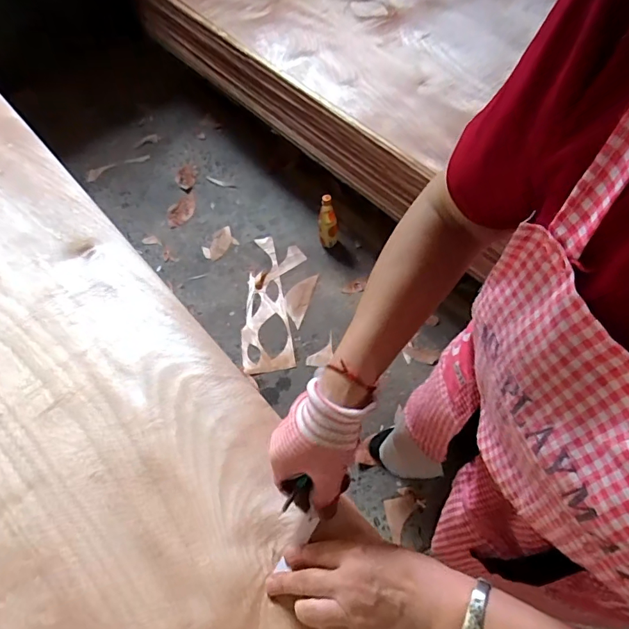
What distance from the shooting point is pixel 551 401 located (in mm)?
264

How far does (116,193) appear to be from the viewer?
181.3 centimetres

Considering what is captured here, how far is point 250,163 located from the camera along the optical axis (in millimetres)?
1891

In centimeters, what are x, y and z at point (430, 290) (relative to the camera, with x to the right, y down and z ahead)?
(10.6, -2.2, 41.5)

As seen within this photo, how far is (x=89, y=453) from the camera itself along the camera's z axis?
0.46 meters

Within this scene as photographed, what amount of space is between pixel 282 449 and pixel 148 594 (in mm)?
170

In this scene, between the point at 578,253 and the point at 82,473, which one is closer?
the point at 578,253

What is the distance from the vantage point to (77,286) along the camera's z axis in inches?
23.41

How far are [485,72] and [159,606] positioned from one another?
4.814 feet

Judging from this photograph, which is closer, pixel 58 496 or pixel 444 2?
pixel 58 496

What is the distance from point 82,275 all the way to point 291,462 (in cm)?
40.5

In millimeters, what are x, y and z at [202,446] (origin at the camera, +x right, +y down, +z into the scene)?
(-116, 137, 471)

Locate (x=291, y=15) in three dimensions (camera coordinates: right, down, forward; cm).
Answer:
(-7.6, -100.4, 152.7)

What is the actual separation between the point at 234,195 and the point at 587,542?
1.67 metres

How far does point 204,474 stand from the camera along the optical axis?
1.490ft

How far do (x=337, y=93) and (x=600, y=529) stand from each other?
132.5cm

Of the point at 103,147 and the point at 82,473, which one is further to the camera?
the point at 103,147

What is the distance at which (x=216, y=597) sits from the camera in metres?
0.39

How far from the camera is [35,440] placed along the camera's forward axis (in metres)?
0.47

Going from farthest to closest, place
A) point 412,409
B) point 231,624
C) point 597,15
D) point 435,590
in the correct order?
point 412,409 > point 231,624 > point 435,590 > point 597,15

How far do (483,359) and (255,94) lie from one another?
149.2 centimetres

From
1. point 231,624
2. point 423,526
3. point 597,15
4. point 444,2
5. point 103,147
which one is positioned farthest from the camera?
point 103,147

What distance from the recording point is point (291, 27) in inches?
58.48
